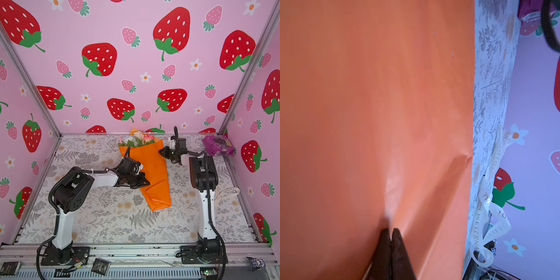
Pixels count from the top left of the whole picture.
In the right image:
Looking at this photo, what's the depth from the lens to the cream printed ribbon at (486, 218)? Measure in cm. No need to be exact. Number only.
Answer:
37
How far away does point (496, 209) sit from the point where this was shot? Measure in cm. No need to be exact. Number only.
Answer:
36
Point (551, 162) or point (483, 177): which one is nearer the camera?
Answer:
point (483, 177)
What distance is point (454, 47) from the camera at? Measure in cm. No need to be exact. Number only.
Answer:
14
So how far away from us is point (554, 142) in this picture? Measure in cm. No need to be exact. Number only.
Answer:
50
